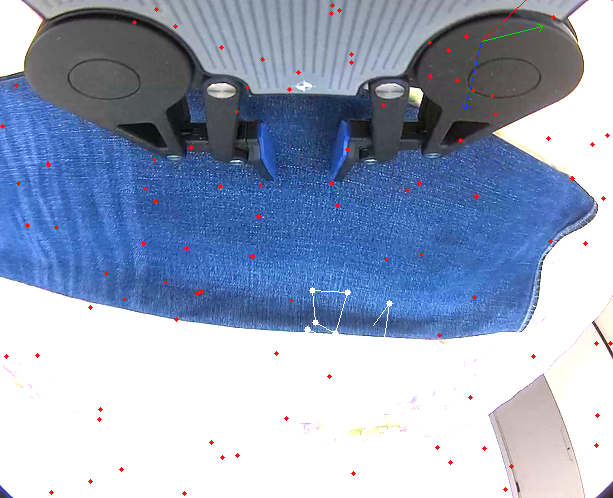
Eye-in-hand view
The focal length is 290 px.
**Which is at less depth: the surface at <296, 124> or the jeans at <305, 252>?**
The surface at <296, 124>.

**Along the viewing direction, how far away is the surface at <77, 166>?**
About 5.6 in.

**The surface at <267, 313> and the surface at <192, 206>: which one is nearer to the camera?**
The surface at <192, 206>.

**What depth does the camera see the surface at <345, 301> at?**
About 8.5 in.

